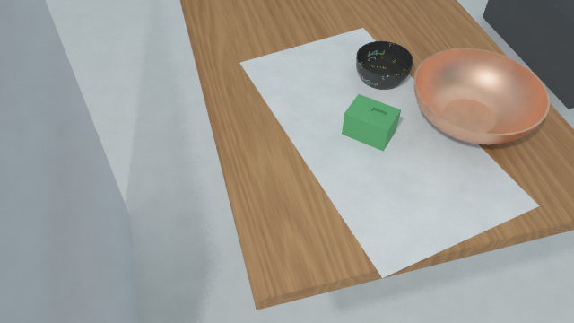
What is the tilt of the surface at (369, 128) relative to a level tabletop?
89 degrees
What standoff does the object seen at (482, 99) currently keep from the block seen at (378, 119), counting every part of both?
3 cm
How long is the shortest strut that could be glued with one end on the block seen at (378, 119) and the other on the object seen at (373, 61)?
7 cm
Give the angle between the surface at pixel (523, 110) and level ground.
45 degrees
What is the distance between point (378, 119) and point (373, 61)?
20 cm
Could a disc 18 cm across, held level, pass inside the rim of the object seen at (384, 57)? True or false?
false
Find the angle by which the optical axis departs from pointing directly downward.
41 degrees
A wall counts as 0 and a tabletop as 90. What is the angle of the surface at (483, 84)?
51 degrees
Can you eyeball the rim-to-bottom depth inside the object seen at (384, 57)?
3 cm
